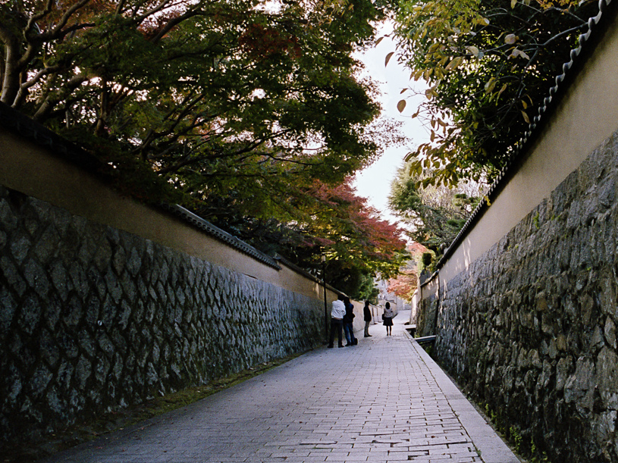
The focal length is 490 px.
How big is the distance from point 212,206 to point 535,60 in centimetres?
1099

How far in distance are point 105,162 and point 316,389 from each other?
4.99 meters

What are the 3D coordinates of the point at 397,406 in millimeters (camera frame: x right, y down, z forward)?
(1197, 2355, 6530)

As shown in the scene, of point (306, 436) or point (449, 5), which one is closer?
point (449, 5)

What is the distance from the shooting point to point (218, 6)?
6.73 meters

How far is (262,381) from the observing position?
32.7 ft

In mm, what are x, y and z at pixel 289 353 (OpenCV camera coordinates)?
(-665, 4195, 16854)

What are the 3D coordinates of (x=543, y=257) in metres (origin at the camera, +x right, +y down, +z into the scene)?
(2.51, 0.28, 5.08)

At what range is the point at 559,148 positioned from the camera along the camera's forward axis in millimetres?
4905

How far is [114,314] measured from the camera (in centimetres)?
680

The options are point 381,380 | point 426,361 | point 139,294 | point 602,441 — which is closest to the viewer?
point 602,441

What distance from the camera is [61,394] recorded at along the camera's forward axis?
5475mm

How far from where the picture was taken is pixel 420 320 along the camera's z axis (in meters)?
28.0

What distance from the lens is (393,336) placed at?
25314 mm

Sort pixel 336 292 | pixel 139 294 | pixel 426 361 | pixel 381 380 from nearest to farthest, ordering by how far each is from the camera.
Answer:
1. pixel 139 294
2. pixel 381 380
3. pixel 426 361
4. pixel 336 292

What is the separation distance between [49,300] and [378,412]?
4106 mm

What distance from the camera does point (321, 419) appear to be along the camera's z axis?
5.95m

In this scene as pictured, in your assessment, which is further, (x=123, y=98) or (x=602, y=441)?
(x=123, y=98)

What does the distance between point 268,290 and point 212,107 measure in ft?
30.5

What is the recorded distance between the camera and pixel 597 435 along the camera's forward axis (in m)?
3.47

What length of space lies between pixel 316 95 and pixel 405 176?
19.5 metres

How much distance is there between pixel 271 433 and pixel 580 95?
15.1 feet

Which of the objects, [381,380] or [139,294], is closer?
[139,294]
